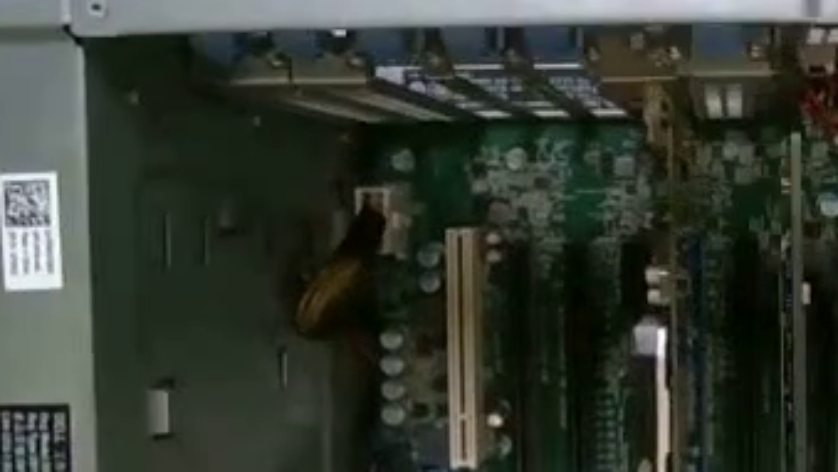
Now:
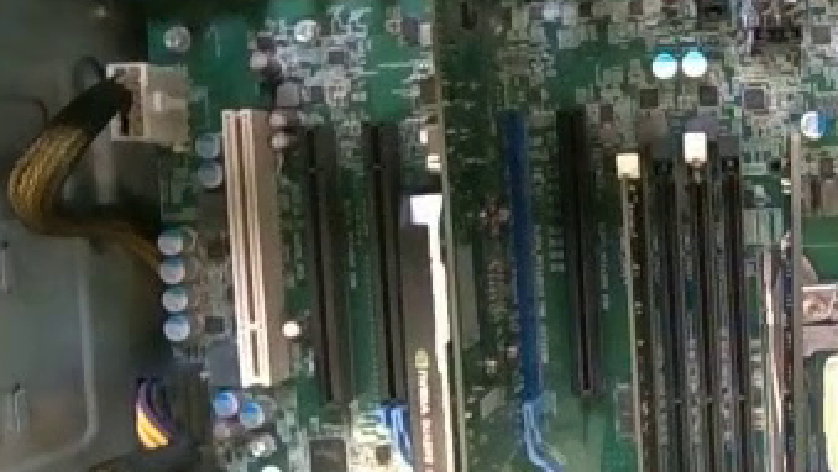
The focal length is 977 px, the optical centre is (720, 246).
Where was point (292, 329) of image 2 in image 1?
[496, 420]
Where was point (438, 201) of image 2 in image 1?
[664, 333]
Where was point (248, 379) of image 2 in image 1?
[456, 462]
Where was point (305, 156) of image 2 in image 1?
[514, 270]
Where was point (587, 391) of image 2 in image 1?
out of view
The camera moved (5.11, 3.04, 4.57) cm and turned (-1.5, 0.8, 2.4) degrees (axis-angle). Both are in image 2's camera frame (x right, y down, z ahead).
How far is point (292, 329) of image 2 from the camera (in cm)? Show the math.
In image 1: (496, 420)
Lens distortion: small
With the camera's turn undone = (496, 420) rotated by (1.5, -0.8, -2.4) degrees = (490, 404)
Disparity in x = 490 - 292 = 198 px
Pixels from centre = 490 - 720 = -230 px
Depth = (focal length × move right - pixels from centre × move ahead) / disparity = (977 × 5.11 - (-230) × 4.57) / 198 = (4992.47 - (-1051.1)) / 198 = 6043.57 / 198 = 30.5 cm
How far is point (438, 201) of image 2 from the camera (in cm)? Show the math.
In image 1: (664, 333)
Lens distortion: small
With the camera's turn undone = (664, 333) rotated by (1.5, -0.8, -2.4) degrees = (654, 310)
Disparity in x = 654 - 438 = 216 px
Pixels from centre = 654 - 720 = -66 px
Depth = (focal length × move right - pixels from centre × move ahead) / disparity = (977 × 5.11 - (-66) × 4.57) / 216 = (4992.47 - (-301.62)) / 216 = 5294.09 / 216 = 24.5 cm
